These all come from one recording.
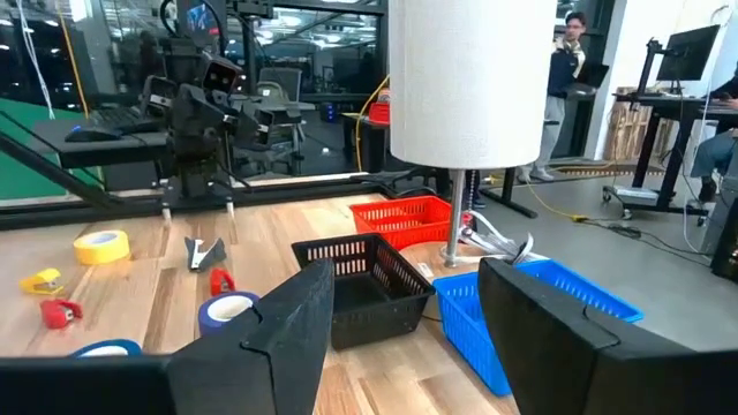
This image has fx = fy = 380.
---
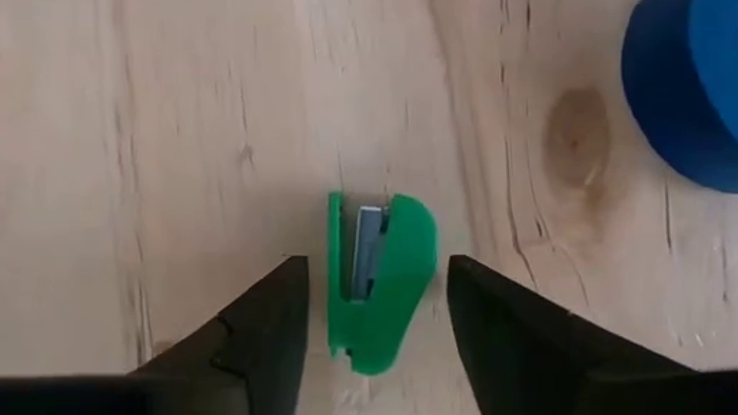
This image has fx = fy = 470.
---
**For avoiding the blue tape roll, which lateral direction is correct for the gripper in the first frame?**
right

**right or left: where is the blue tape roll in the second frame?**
right

